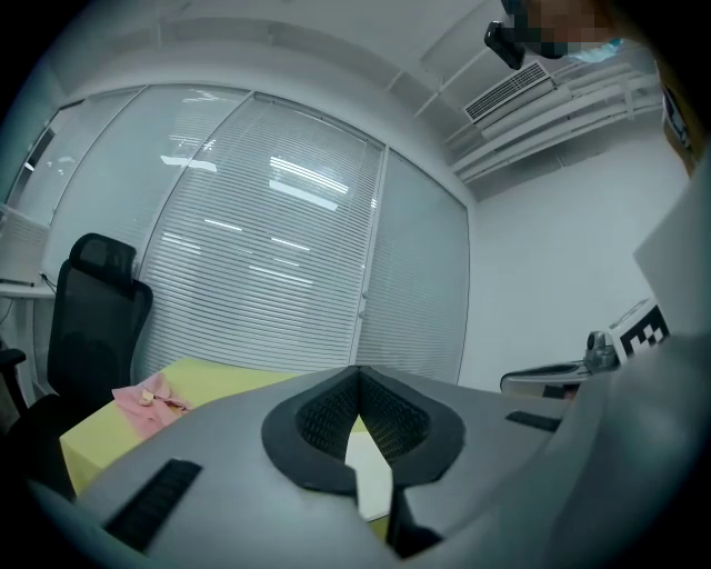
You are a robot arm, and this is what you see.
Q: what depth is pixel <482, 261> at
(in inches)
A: 55.7 in
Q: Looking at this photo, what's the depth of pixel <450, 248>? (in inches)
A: 51.2 in
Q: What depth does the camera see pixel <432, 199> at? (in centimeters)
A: 127.8 cm
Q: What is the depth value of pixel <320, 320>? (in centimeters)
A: 75.6 cm
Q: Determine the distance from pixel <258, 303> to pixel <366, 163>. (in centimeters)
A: 107.3 cm
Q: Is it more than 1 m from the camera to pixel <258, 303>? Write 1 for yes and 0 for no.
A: 0
